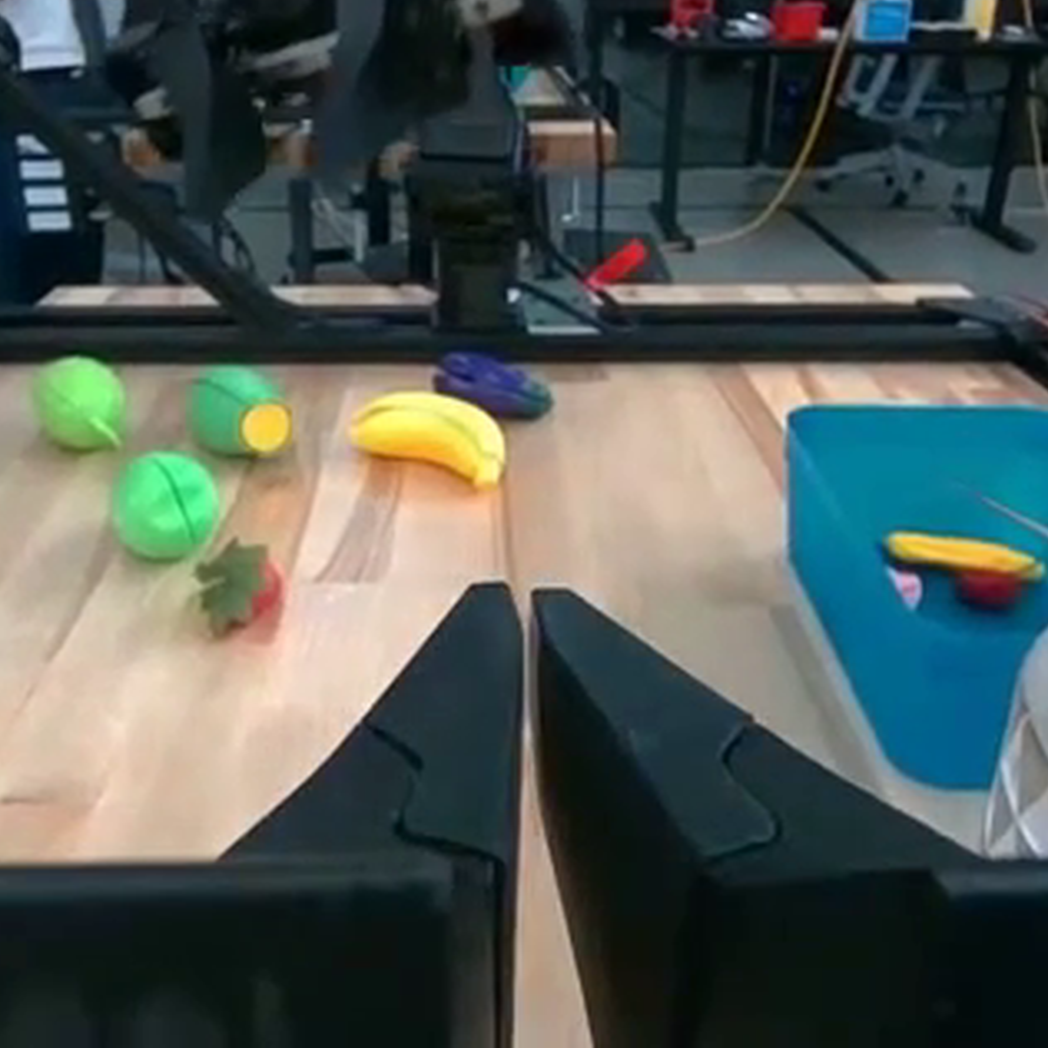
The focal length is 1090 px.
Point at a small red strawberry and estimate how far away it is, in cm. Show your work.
Pixel: (240, 578)
Edge pixels: (204, 605), (272, 564)
Size in the image = sqrt((272 - 204)**2 + (605 - 564)**2) = 79 px
Real size ~ 3.3 cm
Depth = focal length * real size / size in the image = 1090 * 3.3 / 79 = 45.5 cm
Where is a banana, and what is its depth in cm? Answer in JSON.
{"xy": [432, 429], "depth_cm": 58.1}
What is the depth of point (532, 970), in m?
0.300
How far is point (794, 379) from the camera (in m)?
0.700
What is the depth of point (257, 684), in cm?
41.9
